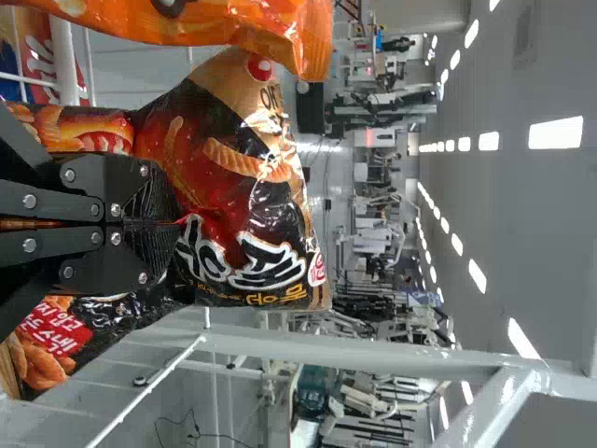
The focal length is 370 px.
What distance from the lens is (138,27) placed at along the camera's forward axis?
17.0 centimetres

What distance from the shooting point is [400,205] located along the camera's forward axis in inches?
241.50

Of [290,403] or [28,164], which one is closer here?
[28,164]

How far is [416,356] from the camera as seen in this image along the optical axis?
23.6 centimetres

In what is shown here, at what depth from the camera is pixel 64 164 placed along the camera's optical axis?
10.7 centimetres

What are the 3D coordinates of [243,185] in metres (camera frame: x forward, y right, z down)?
(0.195, -0.031, -0.019)

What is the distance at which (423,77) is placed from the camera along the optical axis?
5.818 m

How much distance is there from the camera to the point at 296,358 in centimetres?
25.1

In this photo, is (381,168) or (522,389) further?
(381,168)

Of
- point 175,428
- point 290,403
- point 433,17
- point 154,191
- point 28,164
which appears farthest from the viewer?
point 433,17

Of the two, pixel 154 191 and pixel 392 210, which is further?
pixel 392 210

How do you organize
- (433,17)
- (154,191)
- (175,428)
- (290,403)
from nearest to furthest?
(154,191) → (290,403) → (175,428) → (433,17)

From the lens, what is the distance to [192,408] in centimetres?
199.9

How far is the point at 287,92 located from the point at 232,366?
2697 mm

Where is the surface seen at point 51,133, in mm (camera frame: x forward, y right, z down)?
(189, -130, -46)

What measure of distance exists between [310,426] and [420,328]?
195.4 centimetres

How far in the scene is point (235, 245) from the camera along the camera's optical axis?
0.195m

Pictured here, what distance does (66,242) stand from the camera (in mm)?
108

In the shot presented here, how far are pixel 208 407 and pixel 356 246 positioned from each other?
4.282m

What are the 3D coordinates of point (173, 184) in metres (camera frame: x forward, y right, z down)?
(0.198, -0.070, -0.020)

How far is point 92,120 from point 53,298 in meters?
0.096

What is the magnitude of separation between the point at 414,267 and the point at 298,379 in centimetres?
487.3

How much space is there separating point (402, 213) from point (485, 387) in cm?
621.9
